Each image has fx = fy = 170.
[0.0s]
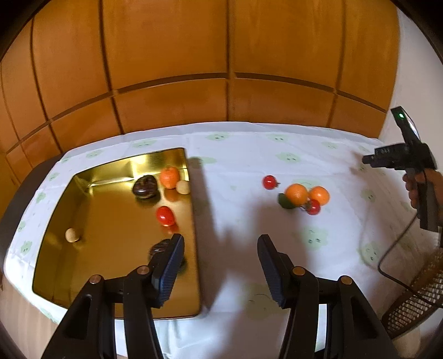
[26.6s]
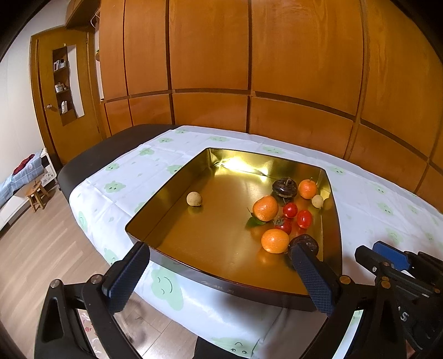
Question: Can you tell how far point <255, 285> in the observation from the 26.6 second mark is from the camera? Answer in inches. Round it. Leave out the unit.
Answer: 8

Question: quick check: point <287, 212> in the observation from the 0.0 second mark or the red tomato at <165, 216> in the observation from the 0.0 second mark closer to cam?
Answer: red tomato at <165, 216> in the observation from the 0.0 second mark

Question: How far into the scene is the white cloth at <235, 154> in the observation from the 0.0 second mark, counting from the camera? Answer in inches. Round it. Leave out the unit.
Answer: 15

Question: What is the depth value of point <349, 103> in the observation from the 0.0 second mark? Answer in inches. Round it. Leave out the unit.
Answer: 18

